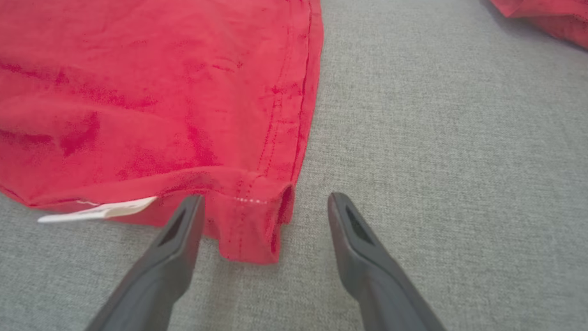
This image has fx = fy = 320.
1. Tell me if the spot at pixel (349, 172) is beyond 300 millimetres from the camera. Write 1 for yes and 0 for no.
0
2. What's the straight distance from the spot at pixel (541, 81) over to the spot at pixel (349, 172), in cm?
Roughly 16.3 centimetres.
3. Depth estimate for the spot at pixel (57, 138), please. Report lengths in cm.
16.6 centimetres or so.
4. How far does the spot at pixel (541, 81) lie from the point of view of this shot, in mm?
The camera is 220 millimetres from the spot at pixel (541, 81).
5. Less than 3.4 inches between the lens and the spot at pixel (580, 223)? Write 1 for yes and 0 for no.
0
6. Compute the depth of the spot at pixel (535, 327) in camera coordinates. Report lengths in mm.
113 millimetres or so.
